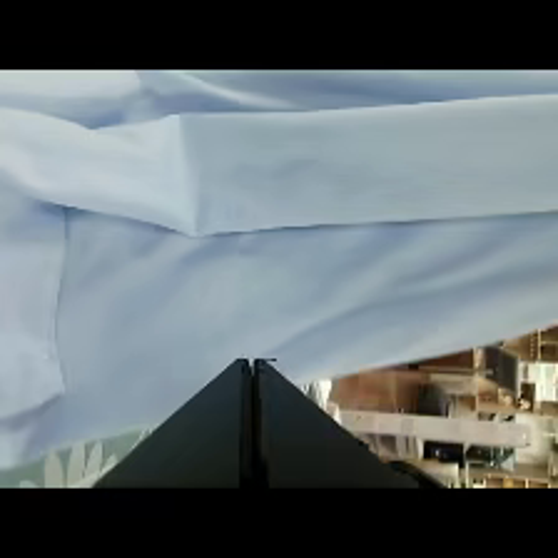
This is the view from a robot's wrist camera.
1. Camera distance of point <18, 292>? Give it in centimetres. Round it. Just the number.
30
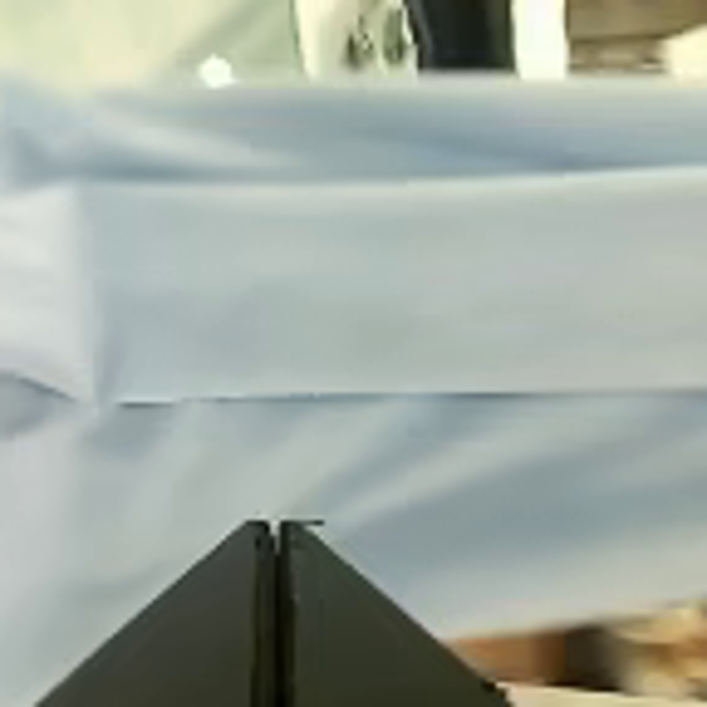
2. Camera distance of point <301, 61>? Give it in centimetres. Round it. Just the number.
58
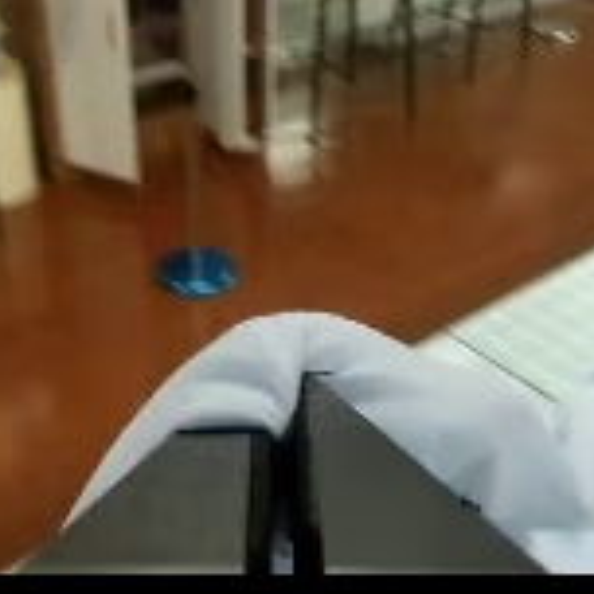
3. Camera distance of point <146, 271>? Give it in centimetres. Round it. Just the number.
251
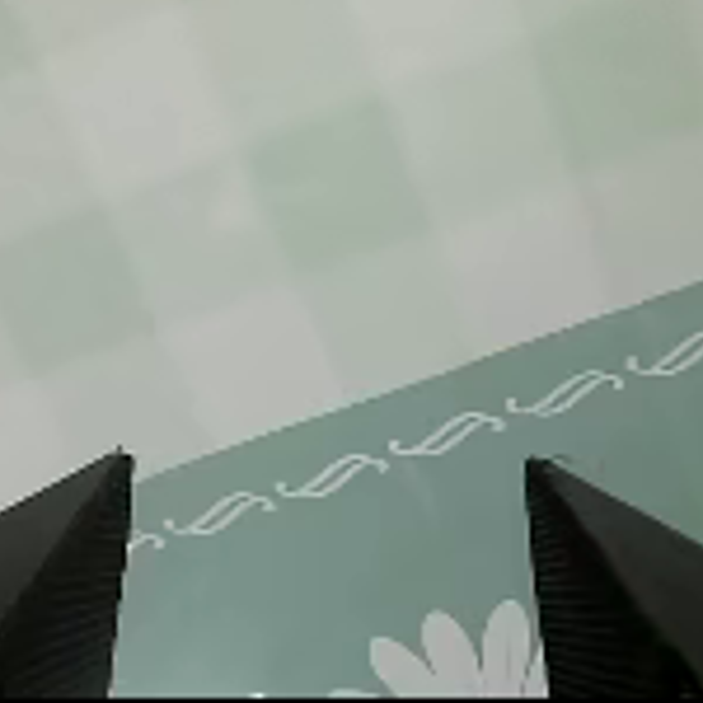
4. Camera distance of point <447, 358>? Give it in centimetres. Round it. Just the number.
31
